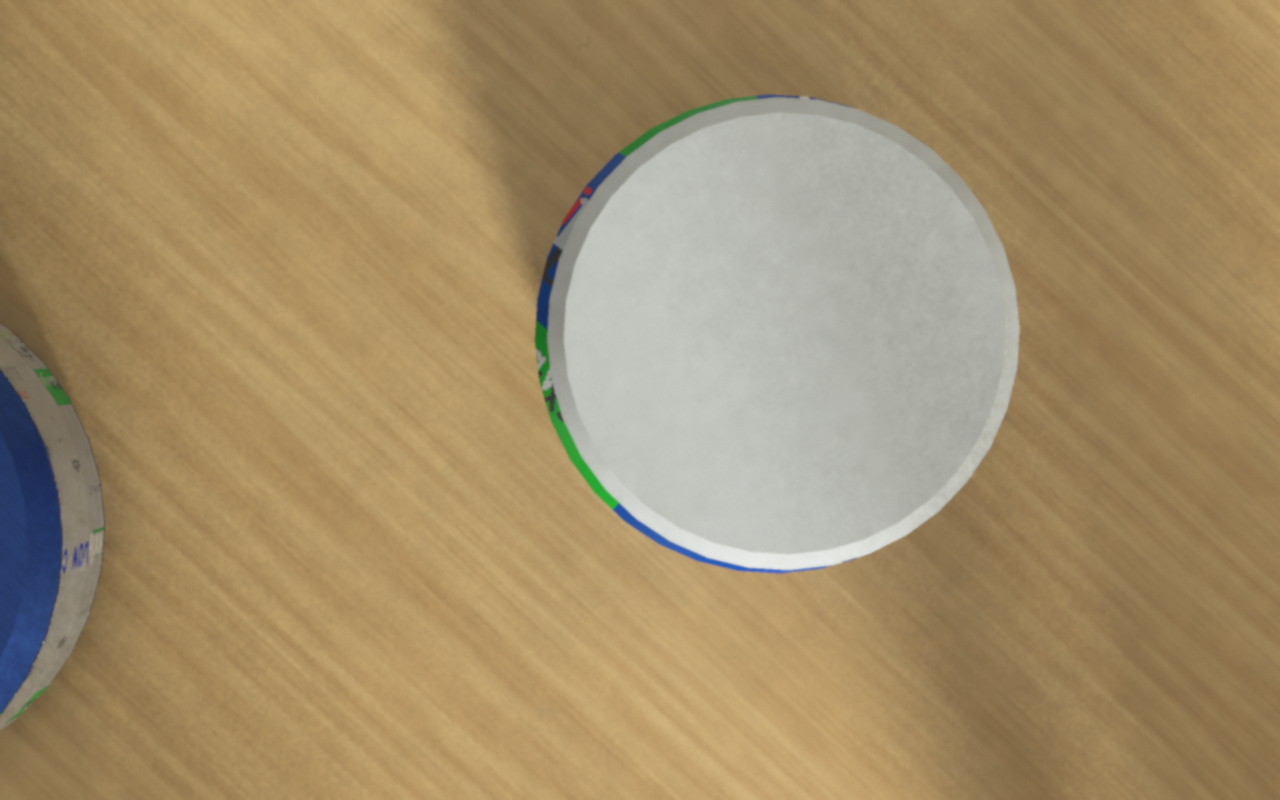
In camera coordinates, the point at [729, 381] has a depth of 25.0 cm.
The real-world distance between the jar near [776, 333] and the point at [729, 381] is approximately 0.8 cm.
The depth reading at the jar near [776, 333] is 24.9 cm.
